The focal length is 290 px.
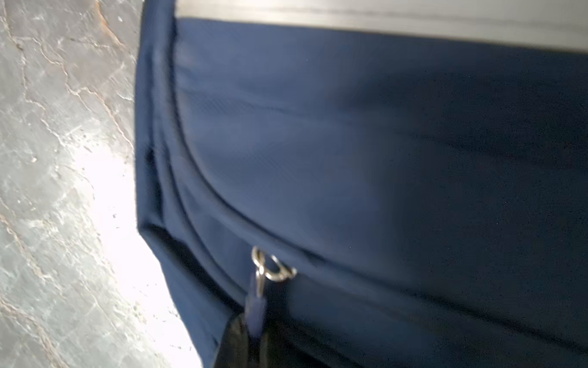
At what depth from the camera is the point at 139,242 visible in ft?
0.561

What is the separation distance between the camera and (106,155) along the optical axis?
0.167 meters

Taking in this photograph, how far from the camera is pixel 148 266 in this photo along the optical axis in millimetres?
172

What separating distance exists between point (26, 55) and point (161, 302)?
0.562 feet

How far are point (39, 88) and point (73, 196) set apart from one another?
0.070 meters

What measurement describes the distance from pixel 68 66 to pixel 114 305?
0.145 metres

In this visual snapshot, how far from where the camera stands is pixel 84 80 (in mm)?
164

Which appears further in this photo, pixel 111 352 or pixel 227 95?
pixel 111 352

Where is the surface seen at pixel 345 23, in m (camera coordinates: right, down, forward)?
(0.011, -0.032, 0.062)

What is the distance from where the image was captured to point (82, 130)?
0.165 meters

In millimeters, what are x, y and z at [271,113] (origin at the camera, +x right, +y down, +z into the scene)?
(-6, -16, 68)

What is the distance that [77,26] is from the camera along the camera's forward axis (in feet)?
0.533

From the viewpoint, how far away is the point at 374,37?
63 mm

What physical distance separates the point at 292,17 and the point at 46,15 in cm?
19.8

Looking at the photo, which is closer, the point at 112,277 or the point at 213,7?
the point at 213,7

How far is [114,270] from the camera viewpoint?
0.170m

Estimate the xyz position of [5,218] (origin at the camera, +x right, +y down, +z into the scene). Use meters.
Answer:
(-0.183, 0.021, 0.160)

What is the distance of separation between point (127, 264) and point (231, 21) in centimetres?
16.2

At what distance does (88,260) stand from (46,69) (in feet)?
0.386

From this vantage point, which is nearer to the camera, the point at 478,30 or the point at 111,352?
the point at 478,30

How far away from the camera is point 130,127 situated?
16.8cm
